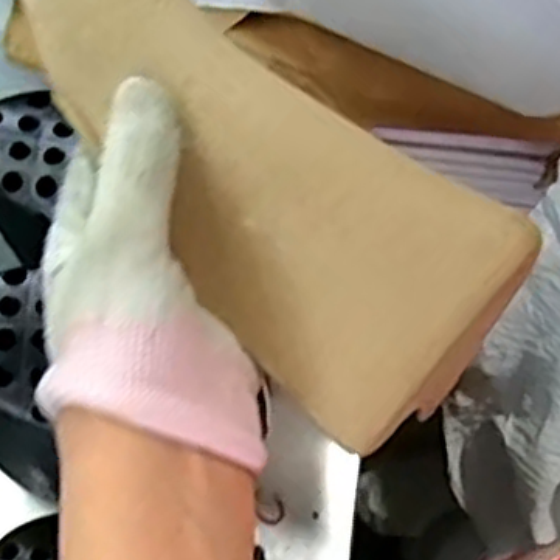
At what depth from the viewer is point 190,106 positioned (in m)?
0.302

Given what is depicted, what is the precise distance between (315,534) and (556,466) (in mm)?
343

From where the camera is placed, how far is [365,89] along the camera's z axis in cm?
46.7

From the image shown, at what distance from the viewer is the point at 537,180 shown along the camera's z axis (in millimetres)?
579

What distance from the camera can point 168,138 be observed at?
0.290 meters

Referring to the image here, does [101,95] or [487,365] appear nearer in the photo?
[101,95]

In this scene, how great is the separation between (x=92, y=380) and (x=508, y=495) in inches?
30.76

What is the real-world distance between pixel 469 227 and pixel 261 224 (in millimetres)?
64

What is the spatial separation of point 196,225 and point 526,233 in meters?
0.103

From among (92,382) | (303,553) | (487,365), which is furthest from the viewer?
(487,365)

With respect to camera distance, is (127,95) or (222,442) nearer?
(222,442)

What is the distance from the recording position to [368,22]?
0.407 meters

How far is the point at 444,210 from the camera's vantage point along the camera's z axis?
287 mm

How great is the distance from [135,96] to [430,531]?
0.947m

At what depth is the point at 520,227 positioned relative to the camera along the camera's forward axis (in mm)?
283

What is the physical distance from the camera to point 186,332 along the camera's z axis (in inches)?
10.53

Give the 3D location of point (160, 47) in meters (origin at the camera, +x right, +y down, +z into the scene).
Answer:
(-0.039, -0.076, 0.307)

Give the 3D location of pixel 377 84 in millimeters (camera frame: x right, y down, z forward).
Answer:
(48, -97, 465)

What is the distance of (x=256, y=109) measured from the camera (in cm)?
29.9

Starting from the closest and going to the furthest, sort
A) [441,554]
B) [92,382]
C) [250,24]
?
[92,382], [250,24], [441,554]

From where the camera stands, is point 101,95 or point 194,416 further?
point 101,95

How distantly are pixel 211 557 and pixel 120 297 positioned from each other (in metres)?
0.077

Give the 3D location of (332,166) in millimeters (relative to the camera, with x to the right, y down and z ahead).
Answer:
(16, -35, 291)
